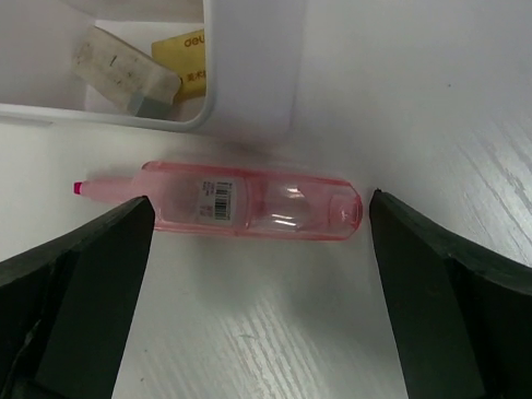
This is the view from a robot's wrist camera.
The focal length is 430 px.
camera to the yellow eraser at (180, 54) distance pls
A rough figure will do.
155 mm

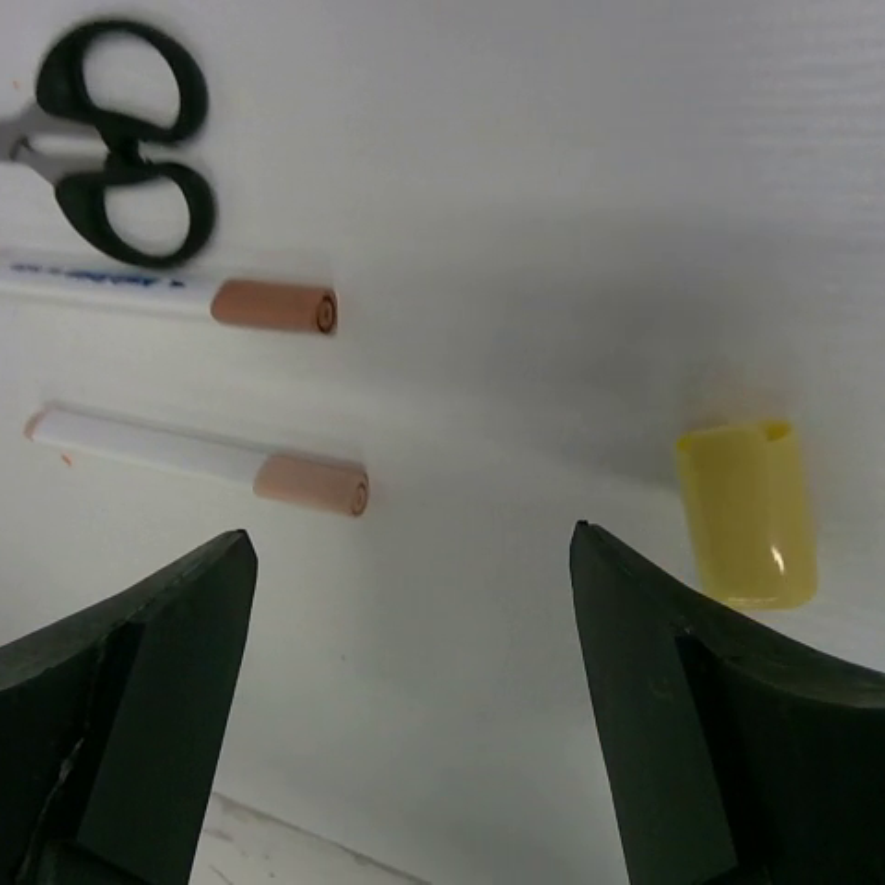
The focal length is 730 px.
camera to the small yellow cap at (742, 480) distance pls
A rough figure will do.
148 mm

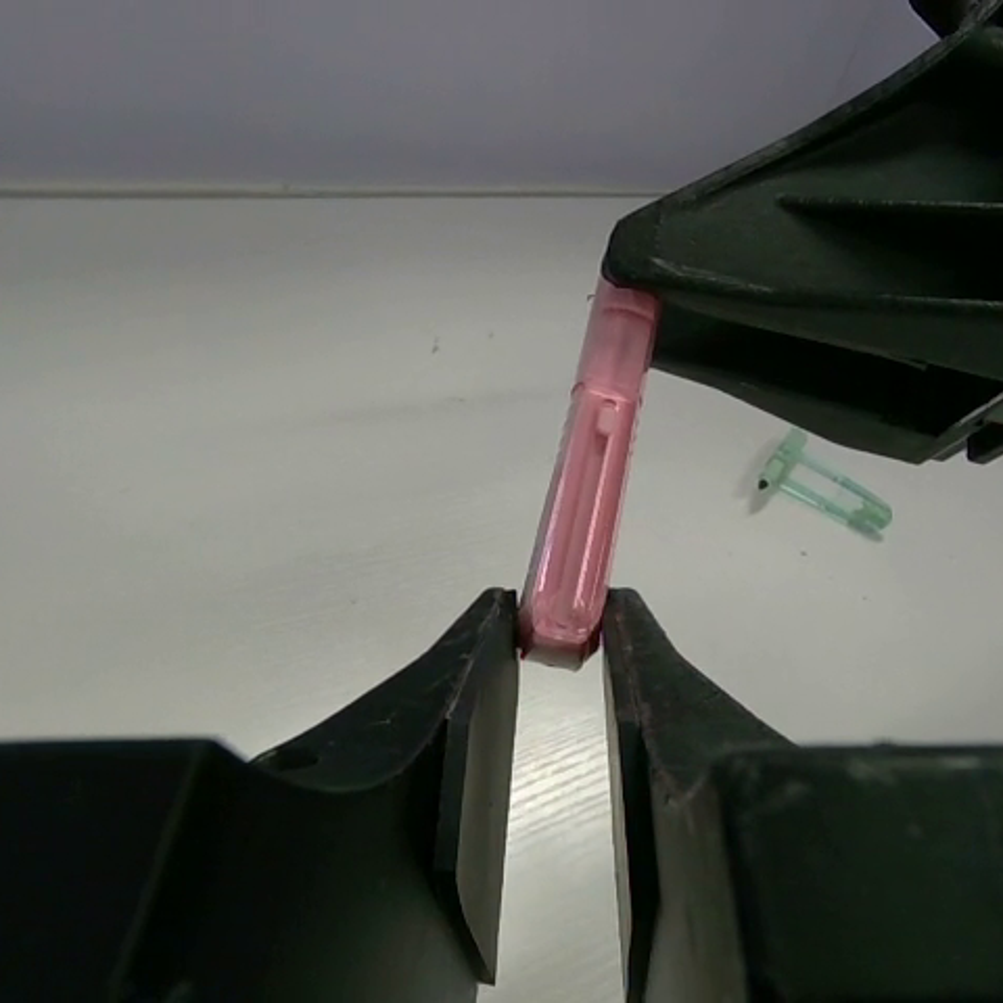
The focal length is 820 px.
camera to the pink marker at (579, 521) distance pls
A rough figure will do.
135 mm

